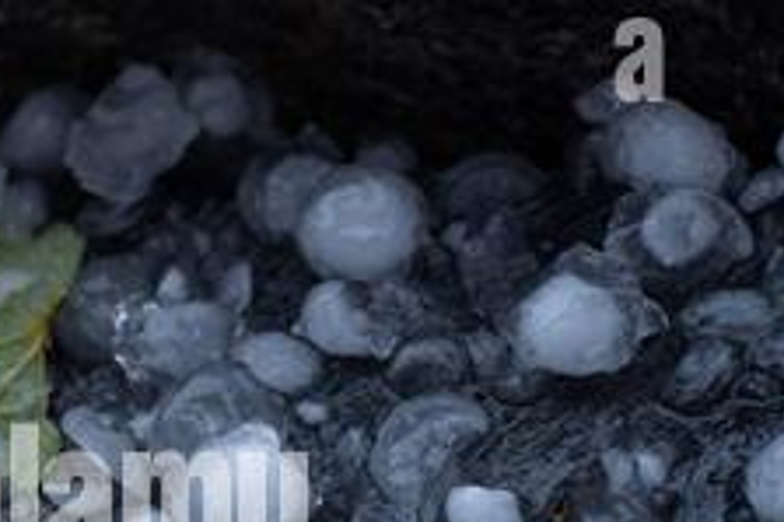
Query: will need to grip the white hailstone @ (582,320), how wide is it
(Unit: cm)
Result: Approximately 1.2 cm.
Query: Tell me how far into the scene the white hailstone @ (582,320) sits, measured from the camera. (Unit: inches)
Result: Approximately 10.7 in.
